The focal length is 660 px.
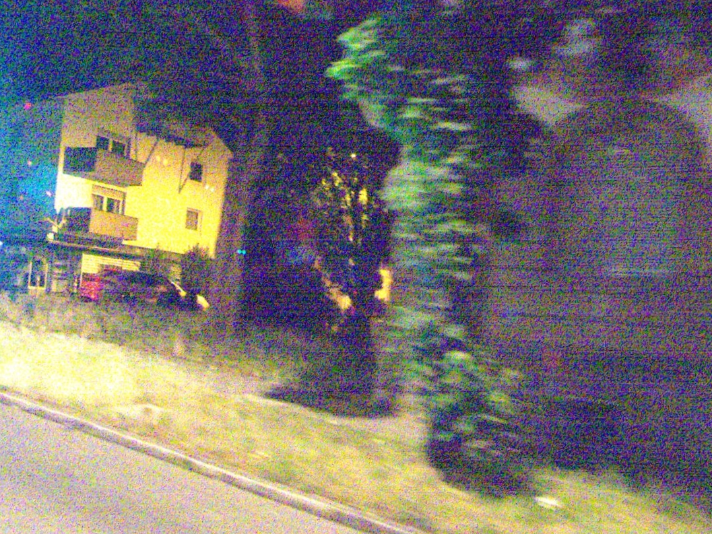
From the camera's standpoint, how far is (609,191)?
761 cm

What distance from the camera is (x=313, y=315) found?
23447mm

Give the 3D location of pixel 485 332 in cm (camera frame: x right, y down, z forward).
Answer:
(109, 53, 550)

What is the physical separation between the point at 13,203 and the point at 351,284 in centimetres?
1998

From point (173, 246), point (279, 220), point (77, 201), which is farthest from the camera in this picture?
point (173, 246)

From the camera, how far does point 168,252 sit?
109 ft

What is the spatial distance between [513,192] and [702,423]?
3.29 m

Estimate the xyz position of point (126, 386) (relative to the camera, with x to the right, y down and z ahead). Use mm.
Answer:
(-2491, 1261, 7372)

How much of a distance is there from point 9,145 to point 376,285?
21283mm

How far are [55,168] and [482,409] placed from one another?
31.3m

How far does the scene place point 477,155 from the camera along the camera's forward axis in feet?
17.5

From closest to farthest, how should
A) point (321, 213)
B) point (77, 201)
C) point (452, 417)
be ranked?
point (452, 417), point (321, 213), point (77, 201)

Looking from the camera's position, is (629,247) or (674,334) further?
(629,247)

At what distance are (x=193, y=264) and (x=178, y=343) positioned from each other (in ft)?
76.7

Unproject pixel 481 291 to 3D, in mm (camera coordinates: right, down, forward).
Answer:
(1050, 193, 5460)

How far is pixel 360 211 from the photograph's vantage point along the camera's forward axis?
2601 cm

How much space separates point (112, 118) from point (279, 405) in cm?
3010

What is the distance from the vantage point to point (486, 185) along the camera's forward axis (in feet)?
18.0

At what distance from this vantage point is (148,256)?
33206 millimetres

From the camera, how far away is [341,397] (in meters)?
9.35

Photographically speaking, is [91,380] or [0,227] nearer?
[91,380]

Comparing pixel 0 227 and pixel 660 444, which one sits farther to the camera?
pixel 0 227

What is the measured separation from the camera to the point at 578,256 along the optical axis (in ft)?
25.3
